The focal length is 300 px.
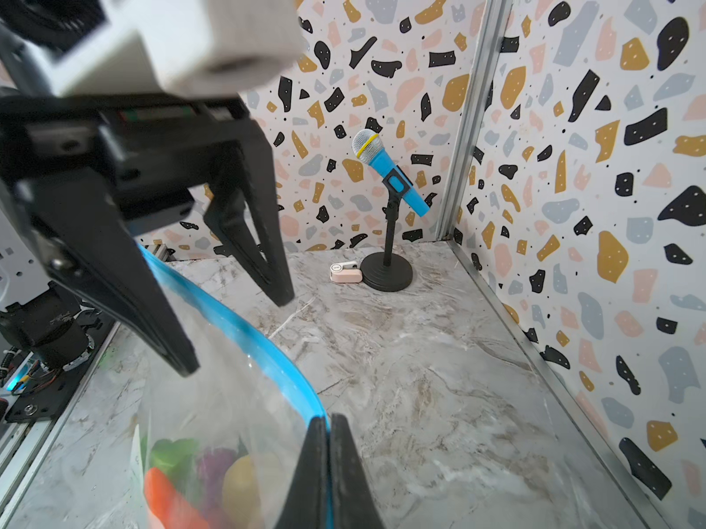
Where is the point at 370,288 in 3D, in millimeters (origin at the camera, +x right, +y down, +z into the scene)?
(33, 47, 621)

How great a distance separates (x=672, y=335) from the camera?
0.36 meters

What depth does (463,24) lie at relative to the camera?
0.57 metres

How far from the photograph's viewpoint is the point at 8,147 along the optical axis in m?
0.09

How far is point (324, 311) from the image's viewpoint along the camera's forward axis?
1.858 ft

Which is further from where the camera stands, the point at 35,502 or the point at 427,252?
the point at 427,252

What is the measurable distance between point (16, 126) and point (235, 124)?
0.08 metres

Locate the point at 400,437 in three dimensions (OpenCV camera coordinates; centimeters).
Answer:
(6.1, 21.5, 40.4)

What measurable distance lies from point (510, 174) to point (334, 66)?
39.0 cm

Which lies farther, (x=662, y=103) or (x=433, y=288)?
(x=433, y=288)

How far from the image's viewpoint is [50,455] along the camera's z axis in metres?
0.35

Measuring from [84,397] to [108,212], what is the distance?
488mm

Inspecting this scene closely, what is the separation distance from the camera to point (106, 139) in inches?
3.96

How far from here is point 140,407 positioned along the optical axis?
1.337 ft

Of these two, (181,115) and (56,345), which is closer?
(181,115)

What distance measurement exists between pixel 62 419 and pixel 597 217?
0.79 meters

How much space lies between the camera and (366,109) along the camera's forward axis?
0.63m

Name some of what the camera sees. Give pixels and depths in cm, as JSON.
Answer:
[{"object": "toy microphone", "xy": [382, 162], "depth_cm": 52.3}, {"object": "blue zipper", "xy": [287, 370], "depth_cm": 11.0}]
